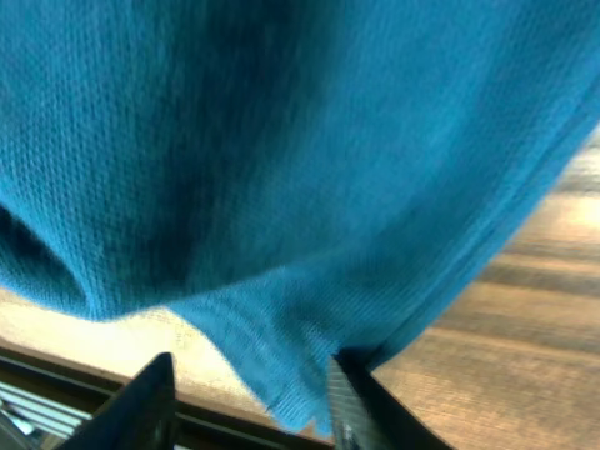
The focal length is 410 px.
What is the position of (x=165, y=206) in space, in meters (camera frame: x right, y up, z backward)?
(-0.021, 0.003, -0.061)

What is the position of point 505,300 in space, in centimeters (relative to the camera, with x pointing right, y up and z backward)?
(4.4, -1.6, -9.1)

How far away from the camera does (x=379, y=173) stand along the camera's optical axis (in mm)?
73

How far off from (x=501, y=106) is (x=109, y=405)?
78 millimetres

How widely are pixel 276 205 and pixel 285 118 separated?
0.01 m

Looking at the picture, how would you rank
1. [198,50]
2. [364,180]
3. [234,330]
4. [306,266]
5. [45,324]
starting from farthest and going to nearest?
[45,324] > [234,330] > [306,266] > [364,180] > [198,50]

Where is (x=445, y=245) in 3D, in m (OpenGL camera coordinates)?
(0.028, -0.004, -0.081)

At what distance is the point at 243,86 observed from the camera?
0.183 feet

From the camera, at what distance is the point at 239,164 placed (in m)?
0.06

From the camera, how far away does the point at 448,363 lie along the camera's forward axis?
109 millimetres

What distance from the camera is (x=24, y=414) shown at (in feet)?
0.75

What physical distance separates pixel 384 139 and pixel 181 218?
36mm

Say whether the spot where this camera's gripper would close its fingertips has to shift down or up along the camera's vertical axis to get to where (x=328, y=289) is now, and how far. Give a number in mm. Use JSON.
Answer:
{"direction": "up", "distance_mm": 19}

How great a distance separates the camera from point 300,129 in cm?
6.3

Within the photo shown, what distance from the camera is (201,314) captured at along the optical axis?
0.12 m

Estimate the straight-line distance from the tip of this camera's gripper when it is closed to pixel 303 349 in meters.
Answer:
0.02

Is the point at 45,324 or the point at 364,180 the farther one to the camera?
the point at 45,324

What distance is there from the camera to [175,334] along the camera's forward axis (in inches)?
5.74

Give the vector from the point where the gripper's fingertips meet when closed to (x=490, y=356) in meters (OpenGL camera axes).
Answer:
(0.055, 0.003, -0.008)

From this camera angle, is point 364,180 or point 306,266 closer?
point 364,180

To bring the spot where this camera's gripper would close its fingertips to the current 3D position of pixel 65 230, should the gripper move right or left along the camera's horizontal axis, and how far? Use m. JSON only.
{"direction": "left", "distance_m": 0.025}

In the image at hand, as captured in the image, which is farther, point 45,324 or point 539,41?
point 45,324

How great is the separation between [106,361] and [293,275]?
0.13 meters

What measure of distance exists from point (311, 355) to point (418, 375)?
30 millimetres

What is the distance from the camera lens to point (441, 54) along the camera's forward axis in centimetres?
6.1

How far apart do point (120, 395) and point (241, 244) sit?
3.4 centimetres

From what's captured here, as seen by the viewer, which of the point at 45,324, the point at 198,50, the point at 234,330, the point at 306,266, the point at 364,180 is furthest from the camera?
the point at 45,324
